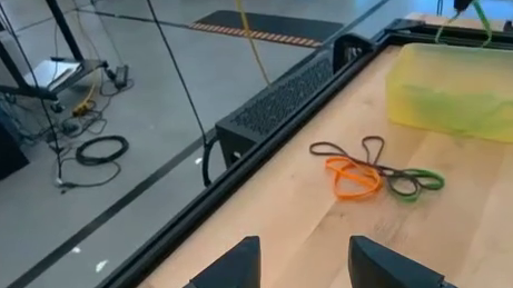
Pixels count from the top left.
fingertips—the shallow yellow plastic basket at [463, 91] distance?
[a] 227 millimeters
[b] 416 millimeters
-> [b]
